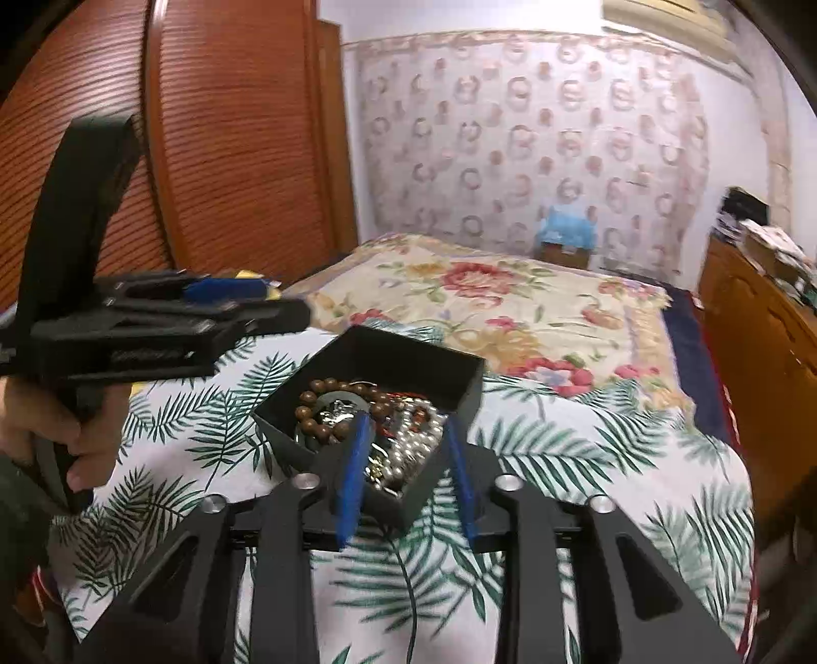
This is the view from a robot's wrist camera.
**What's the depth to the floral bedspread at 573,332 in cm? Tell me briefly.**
Estimated at 82.4cm.

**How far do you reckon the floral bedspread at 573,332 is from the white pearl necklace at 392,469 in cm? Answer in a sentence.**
I get 80.1cm.

